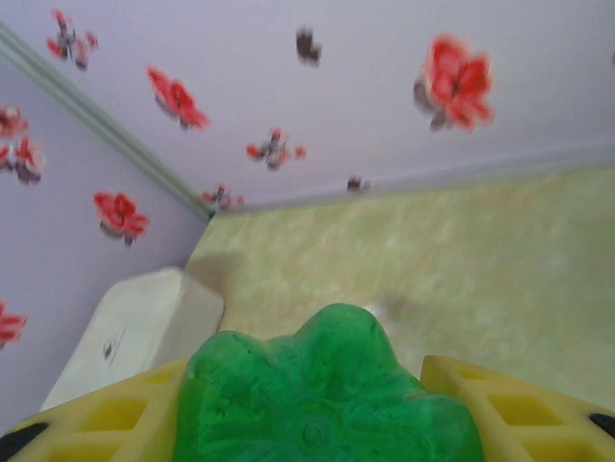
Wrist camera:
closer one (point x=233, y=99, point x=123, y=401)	point x=123, y=401
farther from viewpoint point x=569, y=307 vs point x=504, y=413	point x=569, y=307
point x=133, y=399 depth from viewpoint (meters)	0.072
